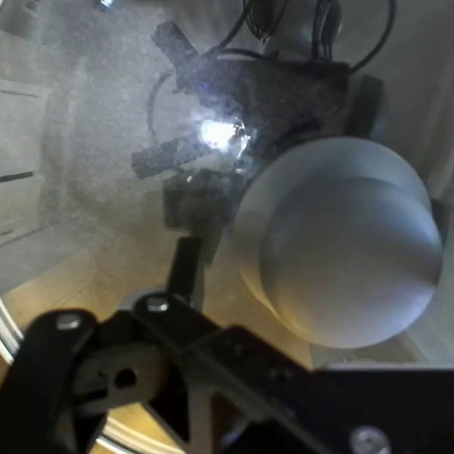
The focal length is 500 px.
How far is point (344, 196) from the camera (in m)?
0.131
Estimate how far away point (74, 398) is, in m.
0.091
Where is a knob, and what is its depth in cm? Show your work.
Pixel: (350, 261)
Opposite edges: (260, 263), (440, 263)
Size in pixels = 440 - 260 = 180 px
Real size ≈ 4.8 cm
Distance from the camera = focal length · real size / size in pixels = 500 · 4.8 / 180 = 13.3 cm
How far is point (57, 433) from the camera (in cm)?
8.0
